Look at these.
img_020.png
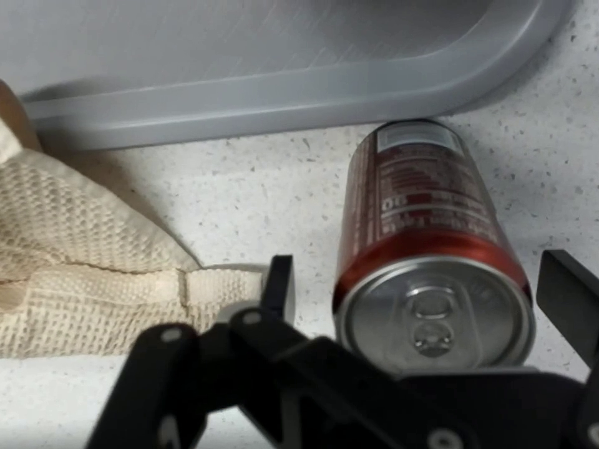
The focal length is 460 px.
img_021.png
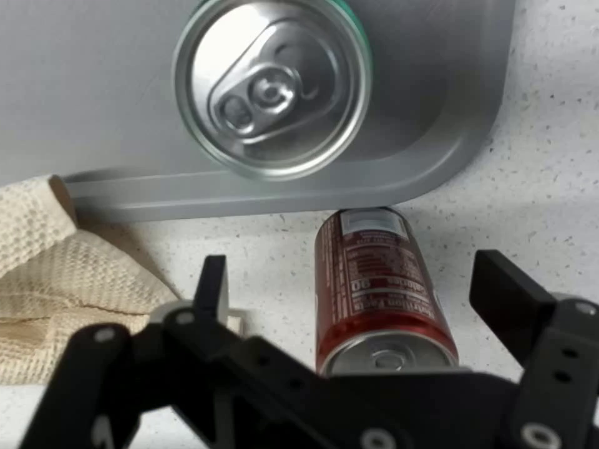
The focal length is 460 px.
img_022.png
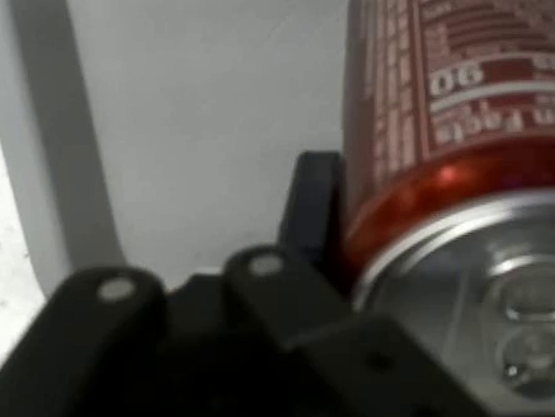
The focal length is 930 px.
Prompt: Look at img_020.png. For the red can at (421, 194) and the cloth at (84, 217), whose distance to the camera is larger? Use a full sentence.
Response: Seen from the camera, of the red can at (421, 194) and the cloth at (84, 217) the further one is the cloth.

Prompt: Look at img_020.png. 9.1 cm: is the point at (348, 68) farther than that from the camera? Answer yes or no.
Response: yes

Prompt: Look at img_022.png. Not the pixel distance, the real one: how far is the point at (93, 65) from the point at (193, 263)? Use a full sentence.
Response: The point at (93, 65) and the point at (193, 263) sit about 6.5 cm from each other.

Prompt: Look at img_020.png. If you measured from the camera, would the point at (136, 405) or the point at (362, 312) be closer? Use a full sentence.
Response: Comparing the point at (136, 405) with the point at (362, 312), the nearer to the camera is the point at (136, 405).

